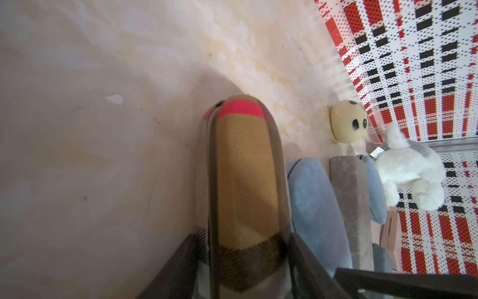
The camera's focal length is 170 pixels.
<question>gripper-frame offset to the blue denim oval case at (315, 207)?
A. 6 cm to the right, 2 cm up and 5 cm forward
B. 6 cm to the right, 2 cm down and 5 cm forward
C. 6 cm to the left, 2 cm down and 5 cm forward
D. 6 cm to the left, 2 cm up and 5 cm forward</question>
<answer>B. 6 cm to the right, 2 cm down and 5 cm forward</answer>
